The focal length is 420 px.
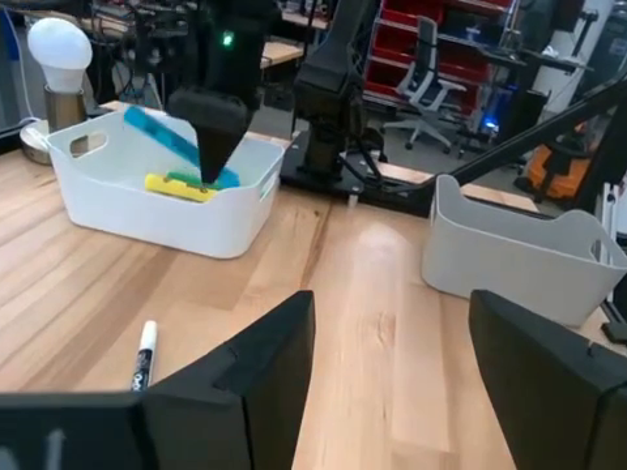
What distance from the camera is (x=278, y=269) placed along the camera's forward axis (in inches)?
16.81

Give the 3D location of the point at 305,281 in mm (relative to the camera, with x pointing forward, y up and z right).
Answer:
(416, -45, -7)

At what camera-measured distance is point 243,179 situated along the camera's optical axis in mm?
519

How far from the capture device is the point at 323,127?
1.820ft

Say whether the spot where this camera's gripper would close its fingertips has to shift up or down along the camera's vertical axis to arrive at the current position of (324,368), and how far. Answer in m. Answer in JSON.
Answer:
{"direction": "down", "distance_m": 0.082}

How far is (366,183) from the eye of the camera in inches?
23.45

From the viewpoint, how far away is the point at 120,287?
0.369 metres

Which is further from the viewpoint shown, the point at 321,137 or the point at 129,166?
the point at 321,137

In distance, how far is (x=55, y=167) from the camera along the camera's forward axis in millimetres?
410

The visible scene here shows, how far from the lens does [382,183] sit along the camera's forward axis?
606mm

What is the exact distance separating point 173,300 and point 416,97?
3682 mm

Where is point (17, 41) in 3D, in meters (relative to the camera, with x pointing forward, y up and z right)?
(2.435, 1.037, -1.571)

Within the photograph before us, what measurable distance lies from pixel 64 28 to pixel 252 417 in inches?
22.14

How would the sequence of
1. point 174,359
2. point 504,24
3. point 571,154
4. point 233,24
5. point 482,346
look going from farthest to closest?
point 504,24 → point 571,154 → point 233,24 → point 174,359 → point 482,346

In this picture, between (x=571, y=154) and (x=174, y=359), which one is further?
(x=571, y=154)

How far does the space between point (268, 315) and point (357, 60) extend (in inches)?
19.39

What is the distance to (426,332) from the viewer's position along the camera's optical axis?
1.232 feet

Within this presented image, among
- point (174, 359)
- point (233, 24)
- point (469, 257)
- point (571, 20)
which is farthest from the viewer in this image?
point (571, 20)

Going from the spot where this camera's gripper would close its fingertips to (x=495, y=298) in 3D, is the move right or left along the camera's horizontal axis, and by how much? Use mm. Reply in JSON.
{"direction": "right", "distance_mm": 21}

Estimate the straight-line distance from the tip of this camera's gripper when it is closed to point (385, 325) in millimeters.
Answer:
279

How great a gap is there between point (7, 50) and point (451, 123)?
121.44 inches

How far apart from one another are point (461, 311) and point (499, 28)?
3686 mm

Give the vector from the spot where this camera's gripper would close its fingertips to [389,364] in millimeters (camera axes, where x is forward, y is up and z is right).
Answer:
(228, -85, 41)

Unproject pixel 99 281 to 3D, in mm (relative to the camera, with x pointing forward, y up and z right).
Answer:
(374, -39, -178)

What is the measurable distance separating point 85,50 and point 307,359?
538 mm

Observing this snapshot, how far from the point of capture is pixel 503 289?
407 mm

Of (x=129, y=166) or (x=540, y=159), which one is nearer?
(x=129, y=166)
